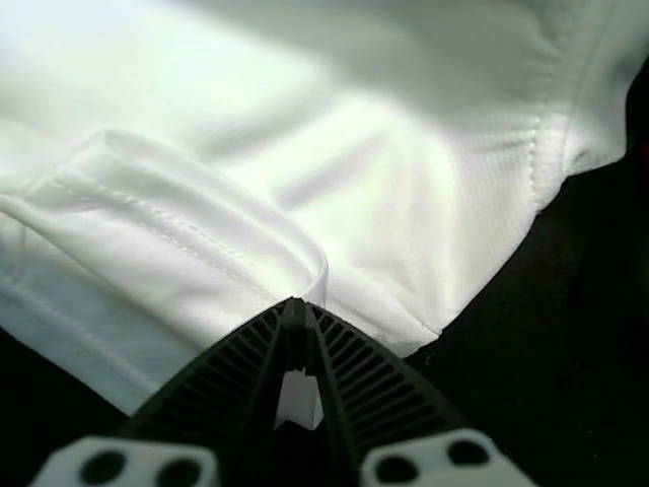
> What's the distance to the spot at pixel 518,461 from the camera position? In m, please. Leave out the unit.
0.183
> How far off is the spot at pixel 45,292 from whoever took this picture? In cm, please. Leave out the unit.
16.0
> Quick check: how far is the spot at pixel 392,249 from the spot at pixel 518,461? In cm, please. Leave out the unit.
10.4
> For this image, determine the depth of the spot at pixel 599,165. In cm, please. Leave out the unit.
15.3
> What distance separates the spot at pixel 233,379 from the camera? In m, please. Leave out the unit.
0.098
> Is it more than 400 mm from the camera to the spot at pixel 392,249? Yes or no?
no
